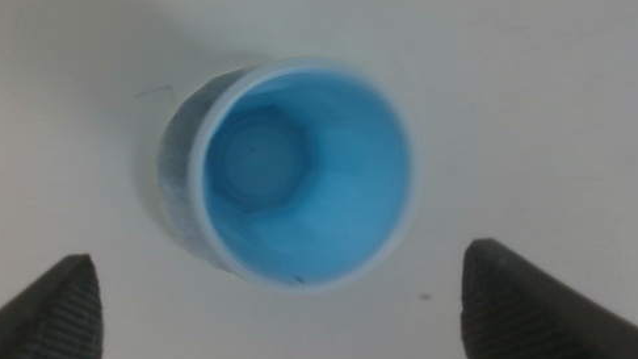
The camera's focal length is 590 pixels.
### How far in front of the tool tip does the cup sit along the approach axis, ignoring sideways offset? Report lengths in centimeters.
14.2

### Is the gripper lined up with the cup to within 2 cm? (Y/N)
N.

